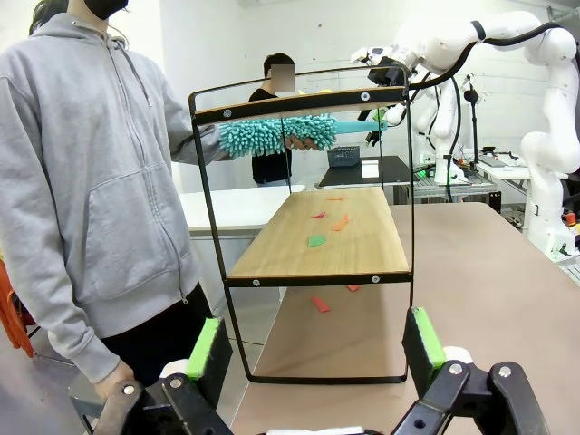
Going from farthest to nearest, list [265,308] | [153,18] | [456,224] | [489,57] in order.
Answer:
[489,57]
[265,308]
[153,18]
[456,224]

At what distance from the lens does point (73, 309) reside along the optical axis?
1.217ft

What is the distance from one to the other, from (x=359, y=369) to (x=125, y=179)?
17.52 inches

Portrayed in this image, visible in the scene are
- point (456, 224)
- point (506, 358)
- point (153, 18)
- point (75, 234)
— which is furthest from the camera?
point (153, 18)

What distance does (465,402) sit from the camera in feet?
0.288

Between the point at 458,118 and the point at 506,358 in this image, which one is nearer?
the point at 506,358

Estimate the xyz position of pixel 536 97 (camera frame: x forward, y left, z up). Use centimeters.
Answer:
(274.8, -270.5, 154.0)

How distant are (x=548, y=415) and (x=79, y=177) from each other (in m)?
0.684

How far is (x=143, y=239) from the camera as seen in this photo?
19.70 inches

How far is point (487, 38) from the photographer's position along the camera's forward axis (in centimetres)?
56.3

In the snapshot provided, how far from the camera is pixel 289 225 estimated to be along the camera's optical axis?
495mm

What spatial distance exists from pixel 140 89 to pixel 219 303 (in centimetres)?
177.5

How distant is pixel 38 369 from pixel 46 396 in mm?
307

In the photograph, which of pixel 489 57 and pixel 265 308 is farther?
pixel 489 57

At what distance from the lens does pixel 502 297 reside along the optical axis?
49.3 centimetres

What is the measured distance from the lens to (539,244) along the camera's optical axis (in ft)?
2.642

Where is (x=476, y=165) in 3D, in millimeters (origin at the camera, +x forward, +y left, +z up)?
(2133, -1325, 507)

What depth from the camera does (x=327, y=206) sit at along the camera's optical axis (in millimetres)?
569

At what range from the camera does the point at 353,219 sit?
48.5 centimetres

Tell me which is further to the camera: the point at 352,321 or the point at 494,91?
the point at 494,91

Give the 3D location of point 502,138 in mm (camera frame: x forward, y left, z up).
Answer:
(2964, -2233, 1041)

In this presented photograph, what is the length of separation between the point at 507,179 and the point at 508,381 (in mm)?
2191

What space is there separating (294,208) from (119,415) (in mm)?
512
